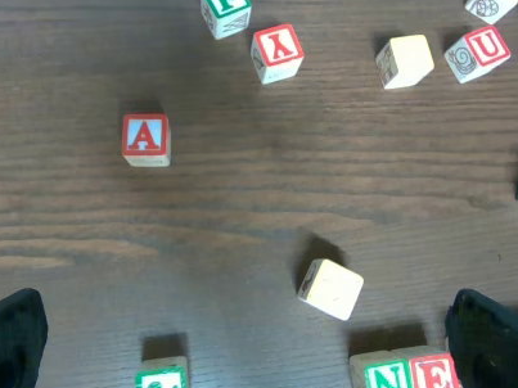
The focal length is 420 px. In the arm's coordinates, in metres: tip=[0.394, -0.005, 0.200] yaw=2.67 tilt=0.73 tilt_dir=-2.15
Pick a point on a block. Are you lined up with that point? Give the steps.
Block: at (333, 283)
Spot straight below the gripper: (212, 292)
Offset right in the image ≈ 0.077 m
Offset up in the image ≈ 0.007 m
Image right, in the arm's axes = (cos(yaw), sin(yaw)) = (cos(2.67), sin(2.67)) = (-0.891, 0.454)
Image up, in the arm's axes = (-sin(yaw), cos(yaw)) = (-0.454, -0.891)
Move = offset right · image right + offset up · image up = 0.077 · (-0.891, 0.454) + 0.007 · (-0.454, -0.891) = (-0.072, 0.029) m
Target = tip + move = (0.394, -0.005) + (-0.072, 0.029) = (0.322, 0.024) m
Length of the move = √((-0.072)² + 0.029²) = 0.078 m
Lined up (within 0.02 m)? 0.078 ≥ 0.02, so no
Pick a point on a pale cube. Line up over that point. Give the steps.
Pale cube: at (404, 61)
Spot straight below the gripper: (212, 292)
Offset right in the image ≈ 0.139 m
Offset up in the image ≈ 0.171 m
Image right, in the arm's axes = (cos(yaw), sin(yaw)) = (cos(2.67), sin(2.67)) = (-0.891, 0.454)
Image up, in the arm's axes = (-sin(yaw), cos(yaw)) = (-0.454, -0.891)
Move = offset right · image right + offset up · image up = 0.139 · (-0.891, 0.454) + 0.171 · (-0.454, -0.891) = (-0.201, -0.089) m
Target = tip + move = (0.394, -0.005) + (-0.201, -0.089) = (0.193, -0.094) m
Length of the move = √((-0.201)² + (-0.089)²) = 0.220 m
Lined up before moving (within 0.02 m)? 0.220 ≥ 0.02, so no
